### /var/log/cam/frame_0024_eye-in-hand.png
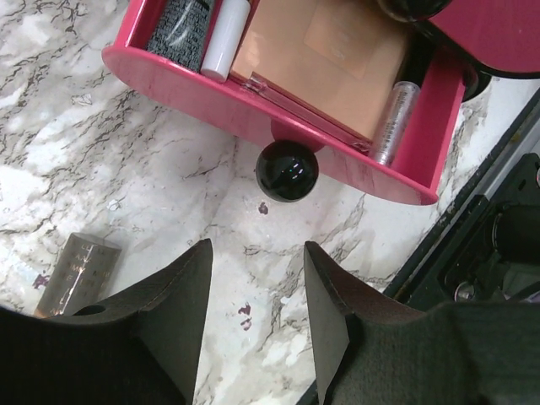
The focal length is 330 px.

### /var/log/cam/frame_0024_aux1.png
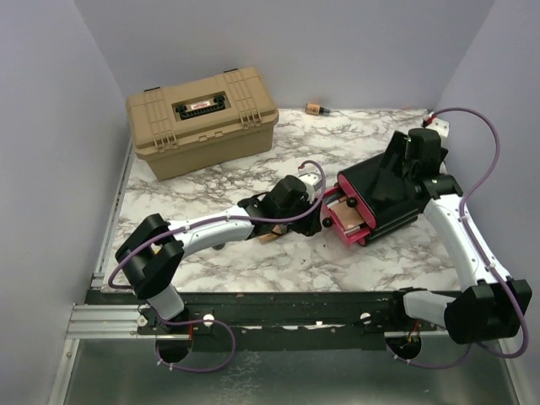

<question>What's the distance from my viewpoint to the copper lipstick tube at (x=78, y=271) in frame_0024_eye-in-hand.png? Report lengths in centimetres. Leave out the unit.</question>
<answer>18.4</answer>
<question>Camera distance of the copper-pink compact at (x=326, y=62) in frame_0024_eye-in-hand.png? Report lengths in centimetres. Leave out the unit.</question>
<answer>17.7</answer>
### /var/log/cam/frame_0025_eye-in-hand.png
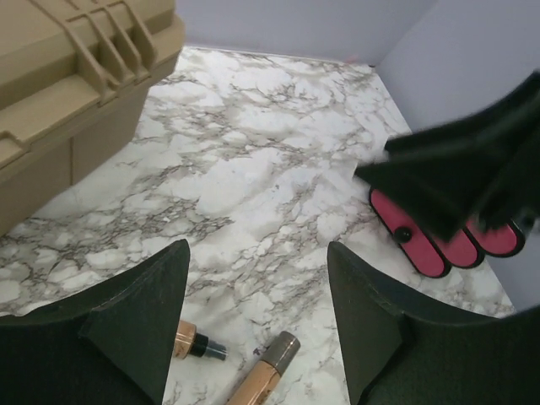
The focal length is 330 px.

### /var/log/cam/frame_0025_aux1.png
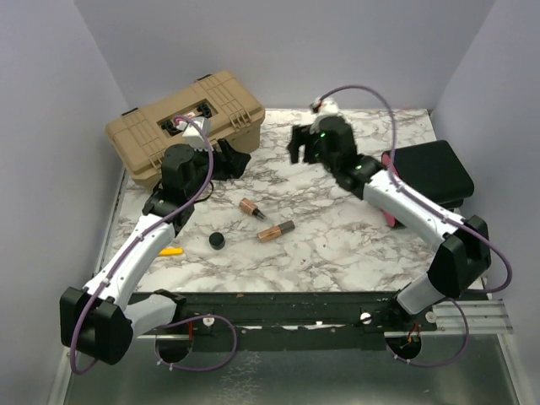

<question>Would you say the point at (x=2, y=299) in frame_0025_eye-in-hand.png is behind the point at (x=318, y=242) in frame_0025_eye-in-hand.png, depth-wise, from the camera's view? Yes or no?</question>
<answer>no</answer>
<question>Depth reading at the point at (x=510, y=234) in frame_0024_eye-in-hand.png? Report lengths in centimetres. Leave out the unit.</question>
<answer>33.2</answer>
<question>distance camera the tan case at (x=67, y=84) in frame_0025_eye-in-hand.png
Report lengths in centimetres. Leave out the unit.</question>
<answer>22.5</answer>
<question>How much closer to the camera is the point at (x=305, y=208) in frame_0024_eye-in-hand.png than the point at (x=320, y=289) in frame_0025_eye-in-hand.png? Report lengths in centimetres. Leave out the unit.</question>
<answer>20.9</answer>
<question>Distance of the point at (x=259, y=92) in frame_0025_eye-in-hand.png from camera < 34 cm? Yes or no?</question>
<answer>no</answer>
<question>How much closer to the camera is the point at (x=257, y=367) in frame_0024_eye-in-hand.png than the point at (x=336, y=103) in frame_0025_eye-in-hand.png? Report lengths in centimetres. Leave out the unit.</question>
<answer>44.9</answer>
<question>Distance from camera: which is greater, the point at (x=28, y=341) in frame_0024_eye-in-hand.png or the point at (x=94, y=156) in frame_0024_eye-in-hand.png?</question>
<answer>point at (x=94, y=156) in frame_0024_eye-in-hand.png</answer>
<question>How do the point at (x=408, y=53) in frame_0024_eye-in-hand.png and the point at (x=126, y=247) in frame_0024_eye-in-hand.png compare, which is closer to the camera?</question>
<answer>point at (x=408, y=53) in frame_0024_eye-in-hand.png</answer>
